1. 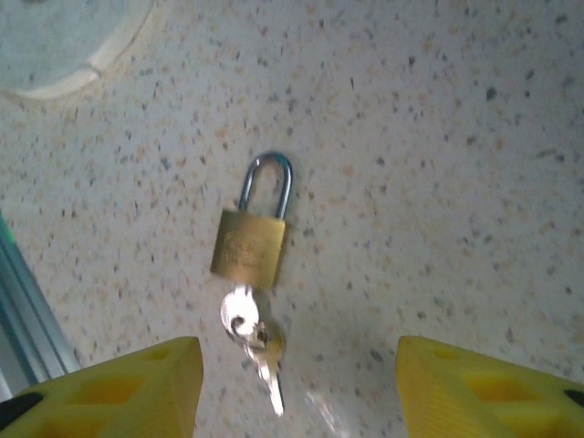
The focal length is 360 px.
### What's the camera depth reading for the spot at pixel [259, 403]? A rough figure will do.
roughly 5 inches

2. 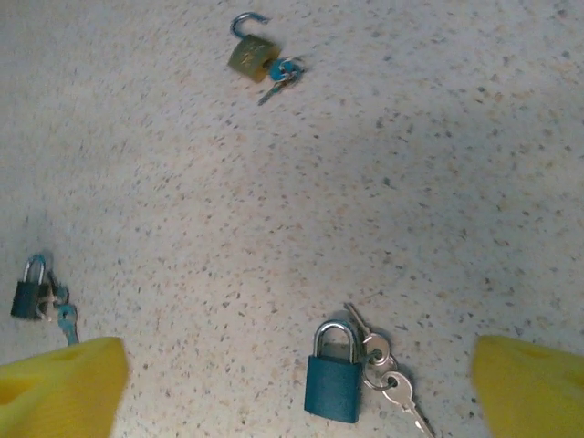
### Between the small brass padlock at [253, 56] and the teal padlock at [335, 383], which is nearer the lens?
the teal padlock

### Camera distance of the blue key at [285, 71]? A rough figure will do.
roughly 8 inches

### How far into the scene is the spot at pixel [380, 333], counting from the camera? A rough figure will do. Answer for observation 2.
roughly 6 inches

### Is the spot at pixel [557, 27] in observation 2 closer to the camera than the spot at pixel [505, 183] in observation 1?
no

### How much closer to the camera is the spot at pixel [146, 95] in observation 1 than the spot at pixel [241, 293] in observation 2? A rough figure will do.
2 inches

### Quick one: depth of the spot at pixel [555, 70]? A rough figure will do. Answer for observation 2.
roughly 6 inches

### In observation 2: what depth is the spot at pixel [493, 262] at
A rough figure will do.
roughly 6 inches

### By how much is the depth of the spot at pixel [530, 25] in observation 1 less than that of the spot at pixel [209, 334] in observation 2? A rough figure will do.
4 inches

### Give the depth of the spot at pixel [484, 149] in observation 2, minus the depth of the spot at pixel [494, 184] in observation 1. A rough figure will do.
2 inches

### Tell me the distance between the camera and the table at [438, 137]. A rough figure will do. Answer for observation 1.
roughly 5 inches

